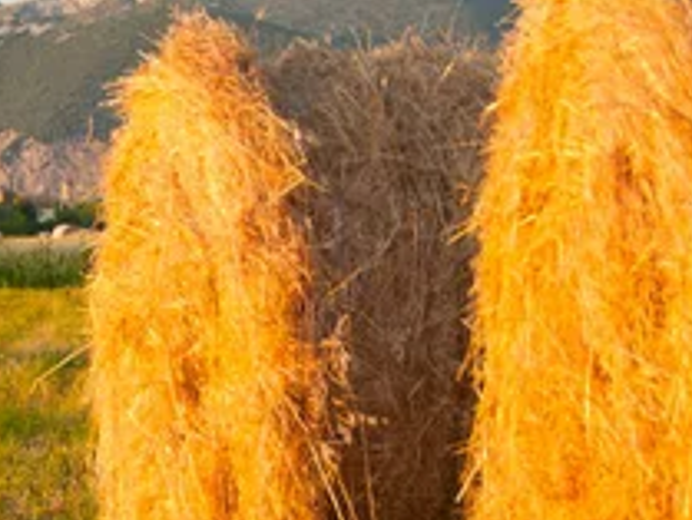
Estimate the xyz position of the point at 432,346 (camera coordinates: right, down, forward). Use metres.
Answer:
(0.36, 0.36, 8.12)

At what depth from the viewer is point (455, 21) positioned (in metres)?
9.23

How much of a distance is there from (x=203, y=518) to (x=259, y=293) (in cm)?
109

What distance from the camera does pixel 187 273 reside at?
8.43 m

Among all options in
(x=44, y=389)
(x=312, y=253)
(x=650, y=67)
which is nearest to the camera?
(x=650, y=67)

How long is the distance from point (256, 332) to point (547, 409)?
221 centimetres

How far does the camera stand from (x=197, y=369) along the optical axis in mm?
8504

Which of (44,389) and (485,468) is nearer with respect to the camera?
(485,468)

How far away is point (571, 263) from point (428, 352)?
2.29 m

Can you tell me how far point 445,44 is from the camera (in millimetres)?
9141

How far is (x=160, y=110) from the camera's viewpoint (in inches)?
343

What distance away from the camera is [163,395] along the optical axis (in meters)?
8.59

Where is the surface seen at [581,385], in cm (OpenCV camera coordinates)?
(71, 38, 593)

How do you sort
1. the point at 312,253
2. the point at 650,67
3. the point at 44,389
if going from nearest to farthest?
the point at 650,67 < the point at 312,253 < the point at 44,389

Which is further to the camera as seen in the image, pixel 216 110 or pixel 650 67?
pixel 216 110

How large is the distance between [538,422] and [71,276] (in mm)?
32206

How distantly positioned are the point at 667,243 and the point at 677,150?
0.88 ft

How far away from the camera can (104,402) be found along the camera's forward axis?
893 cm

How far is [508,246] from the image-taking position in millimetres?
6255

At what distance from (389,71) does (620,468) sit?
3.36 meters

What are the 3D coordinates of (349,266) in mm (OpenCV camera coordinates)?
(12, 28, 8051)

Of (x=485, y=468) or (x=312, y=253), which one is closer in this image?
(x=485, y=468)

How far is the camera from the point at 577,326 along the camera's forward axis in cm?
596
